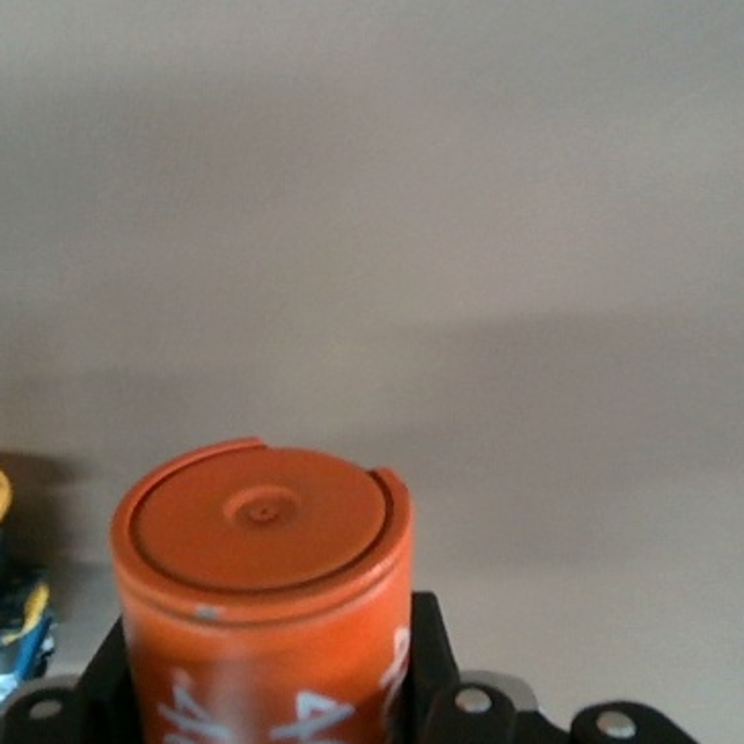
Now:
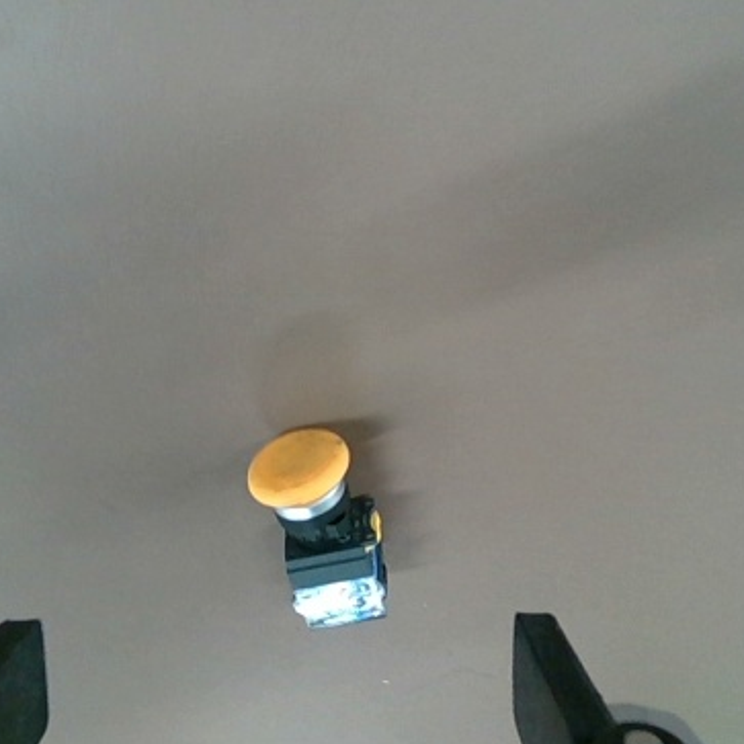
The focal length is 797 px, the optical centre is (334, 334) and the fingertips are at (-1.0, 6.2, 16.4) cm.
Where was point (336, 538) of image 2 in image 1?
out of view
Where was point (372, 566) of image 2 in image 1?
[15, 661]
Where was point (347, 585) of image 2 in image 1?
out of view
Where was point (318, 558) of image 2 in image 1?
out of view
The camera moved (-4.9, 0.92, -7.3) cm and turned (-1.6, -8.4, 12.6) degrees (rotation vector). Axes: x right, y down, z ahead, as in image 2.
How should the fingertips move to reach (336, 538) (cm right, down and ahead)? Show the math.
Match in image 1: out of view, so can't triangulate
Estimated depth ~ 29.5 cm
Right of the camera = (x - centre x) * depth / focal length = (336 - 334) * 29.5 / 797 = 0.1 cm
Down from the camera = (y - centre y) * depth / focal length = (538 - 334) * 29.5 / 797 = 7.6 cm
From the fingertips = (right, down, depth) - fingertips = (0.1, 7.6, 29.5) - (-1.0, 6.2, 16.4) = (1.1, 1.4, 13.1) cm
Would the fingertips close on that exact spot? no
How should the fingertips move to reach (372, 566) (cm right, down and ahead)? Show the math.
Match in image 1: (15, 661)
Lens distortion: small
Without the rotation = (15, 661) rotated by (1.6, 8.4, -12.6) degrees = (217, 669)
Parallax in x = 217 - 372 = -155 px
Pixels from centre = 217 - 334 = -117 px
Depth = (focal length * move right - pixels from centre * move ahead) / parallax = (797 * (-4.9) - (-117) * (-7.3)) / (-155) = (-3905.3 - 854.1) / (-155) = -4759.4 / (-155) = 30.7 cm
Right of the camera = (x - centre x) * depth / focal length = (372 - 334) * 30.7 / 797 = 1.5 cm
Down from the camera = (y - centre y) * depth / focal length = (566 - 334) * 30.7 / 797 = 8.9 cm
From the fingertips = (right, down, depth) - fingertips = (1.5, 8.9, 30.7) - (-1.0, 6.2, 16.4) = (2.5, 2.7, 14.3) cm
Would the fingertips close on that exact spot? no
